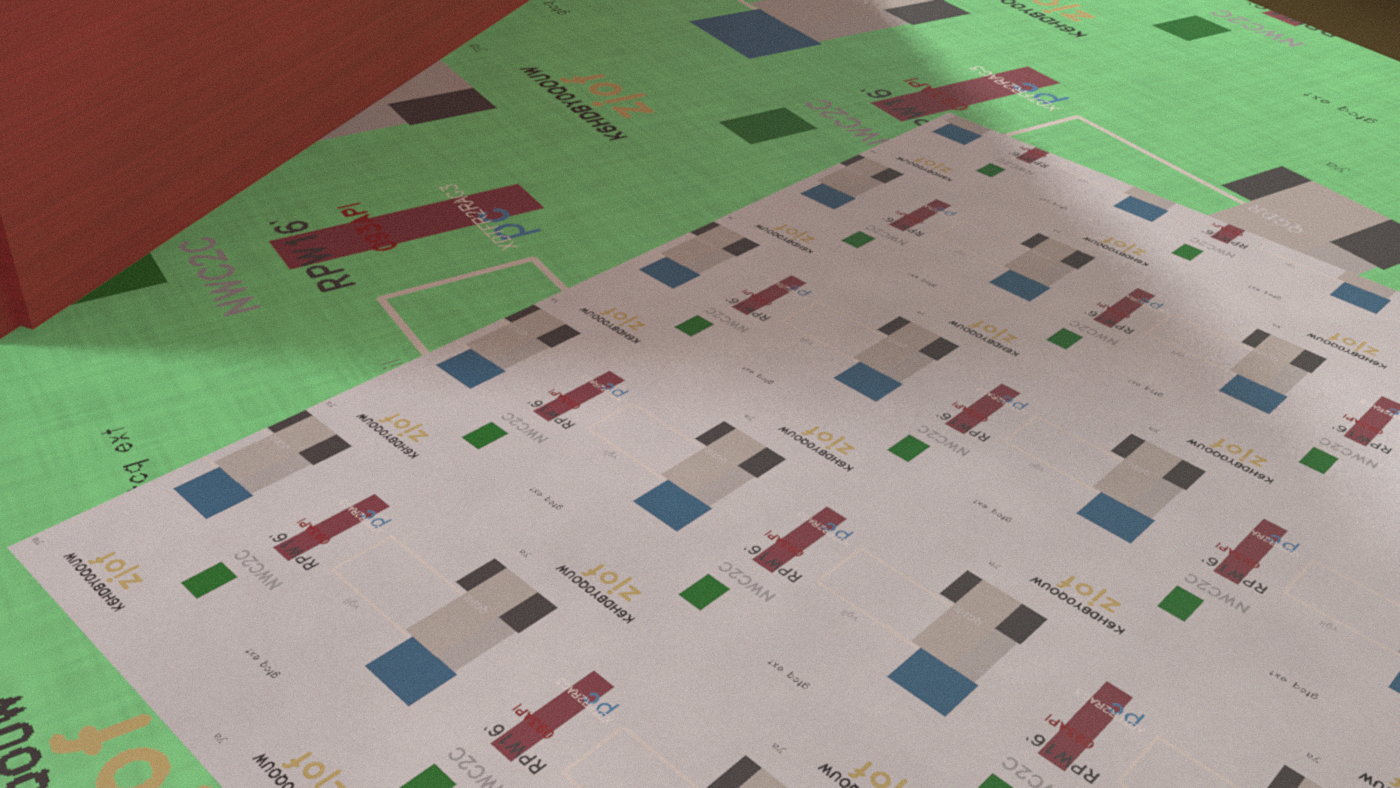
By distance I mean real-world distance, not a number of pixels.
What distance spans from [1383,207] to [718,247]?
19.8 cm

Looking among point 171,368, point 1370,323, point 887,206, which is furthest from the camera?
point 887,206

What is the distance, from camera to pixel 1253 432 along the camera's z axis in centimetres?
29.6

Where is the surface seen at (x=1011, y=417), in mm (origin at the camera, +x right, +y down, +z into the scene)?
(68, 5, 295)

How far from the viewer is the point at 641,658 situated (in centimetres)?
23.2

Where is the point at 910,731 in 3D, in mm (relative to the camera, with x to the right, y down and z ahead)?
(35, 56, 222)

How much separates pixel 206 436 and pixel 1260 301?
0.833ft

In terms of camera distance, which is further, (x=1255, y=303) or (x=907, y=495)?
(x=1255, y=303)

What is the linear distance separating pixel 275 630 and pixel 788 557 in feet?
0.306

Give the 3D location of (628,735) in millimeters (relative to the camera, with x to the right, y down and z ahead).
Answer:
(-12, 55, 218)

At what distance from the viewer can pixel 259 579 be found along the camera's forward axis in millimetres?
242

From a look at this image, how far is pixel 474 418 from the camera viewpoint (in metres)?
0.284

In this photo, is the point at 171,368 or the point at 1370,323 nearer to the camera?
the point at 171,368

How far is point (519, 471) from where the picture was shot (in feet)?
0.887

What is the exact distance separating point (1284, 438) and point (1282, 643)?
66mm

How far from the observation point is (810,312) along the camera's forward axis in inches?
12.80

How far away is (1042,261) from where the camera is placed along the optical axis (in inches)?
13.85

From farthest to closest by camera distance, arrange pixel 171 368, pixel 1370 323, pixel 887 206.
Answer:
pixel 887 206 > pixel 1370 323 > pixel 171 368

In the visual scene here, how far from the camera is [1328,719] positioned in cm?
22.9

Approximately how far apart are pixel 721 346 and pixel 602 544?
73 millimetres

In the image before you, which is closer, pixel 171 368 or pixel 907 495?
pixel 907 495

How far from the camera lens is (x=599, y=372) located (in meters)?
0.300

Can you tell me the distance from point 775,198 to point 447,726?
7.80 inches
